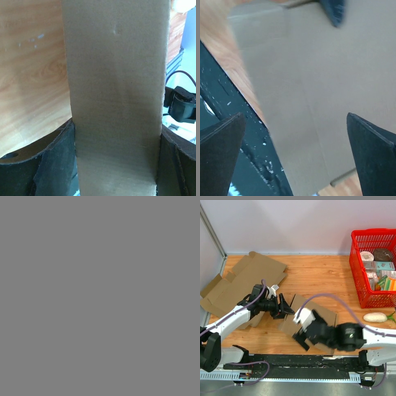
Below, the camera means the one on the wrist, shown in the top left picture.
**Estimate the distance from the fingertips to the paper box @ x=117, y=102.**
About 0.045 meters

